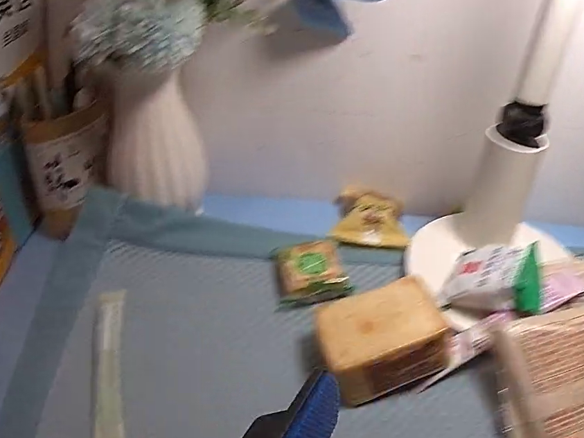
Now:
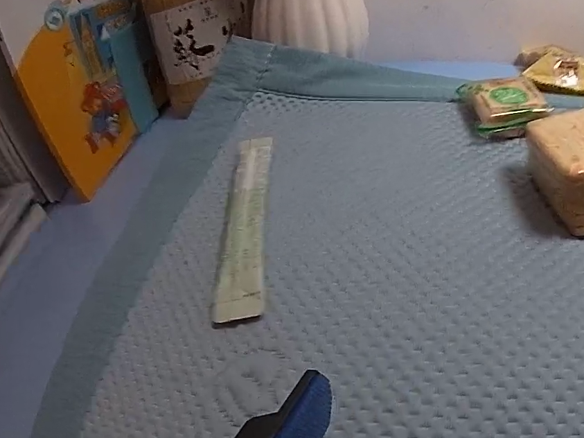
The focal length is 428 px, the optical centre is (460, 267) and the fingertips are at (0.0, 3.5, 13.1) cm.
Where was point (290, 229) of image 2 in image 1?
[140, 390]
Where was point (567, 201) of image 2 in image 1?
[340, 381]
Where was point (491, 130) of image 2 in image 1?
[294, 301]
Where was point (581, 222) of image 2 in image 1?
[353, 396]
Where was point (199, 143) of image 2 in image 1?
[68, 291]
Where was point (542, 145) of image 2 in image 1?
[322, 333]
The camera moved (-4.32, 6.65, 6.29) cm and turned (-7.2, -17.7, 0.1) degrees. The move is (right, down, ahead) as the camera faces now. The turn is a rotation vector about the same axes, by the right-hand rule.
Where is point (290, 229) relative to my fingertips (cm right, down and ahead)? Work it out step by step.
In image 1: (140, 390)
Lens distortion: too large to triangulate
Estimated depth ~ 20.1 cm
Right of the camera ~ -8.5 cm
Down from the camera ~ -1.9 cm
Offset = (right, down, depth) - fingertips = (-8.5, -1.9, 20.1) - (0.0, 3.5, 13.1) = (-8.5, -5.4, 7.0) cm
Would closing now pinch that exact spot? no
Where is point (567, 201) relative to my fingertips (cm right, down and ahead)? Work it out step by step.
In image 1: (340, 381)
Lens distortion: too large to triangulate
Estimated depth ~ 18.7 cm
Right of the camera ~ 4.8 cm
Down from the camera ~ -3.0 cm
Offset = (right, down, depth) - fingertips = (4.8, -3.0, 18.7) - (0.0, 3.5, 13.1) = (4.8, -6.5, 5.6) cm
Would closing now pinch that exact spot? no
